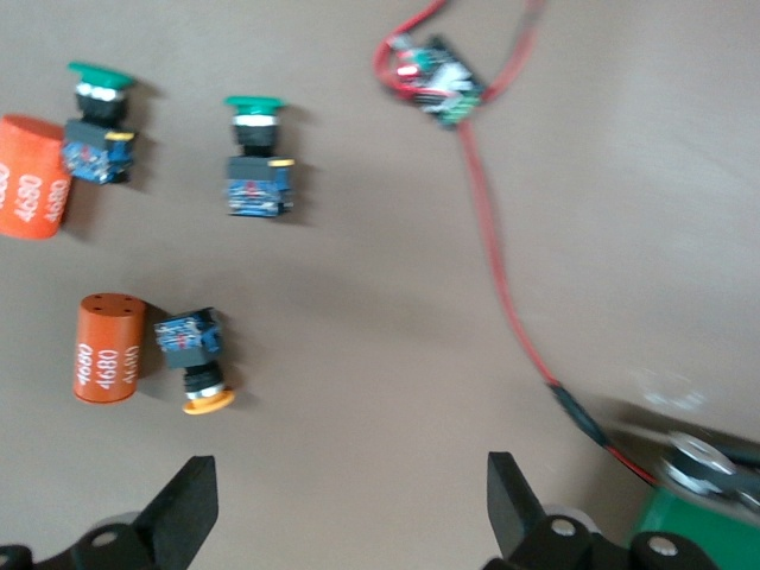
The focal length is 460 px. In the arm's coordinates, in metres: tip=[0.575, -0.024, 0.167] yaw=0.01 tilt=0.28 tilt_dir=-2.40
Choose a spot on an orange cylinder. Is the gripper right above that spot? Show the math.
Orange cylinder: pixel (112, 317)
Spot straight below the gripper: (420, 310)
Offset right in the image ≈ -0.227 m
Offset up in the image ≈ -0.006 m
Image right, in the arm's axes = (cos(yaw), sin(yaw)) = (cos(0.01), sin(0.01)) = (1.000, 0.010)
Image up, in the arm's axes = (-sin(yaw), cos(yaw)) = (-0.010, 1.000)
Move = offset right × image right + offset up × image up = -0.227 × (1.000, 0.010) + (-0.006) × (-0.010, 1.000) = (-0.227, -0.008) m
Target = tip + move = (0.575, -0.024) + (-0.227, -0.008) = (0.348, -0.032) m
Length of the move = √((-0.227)² + (-0.008)²) = 0.227 m
Lined up (within 0.02 m)? 0.227 ≥ 0.02, so no
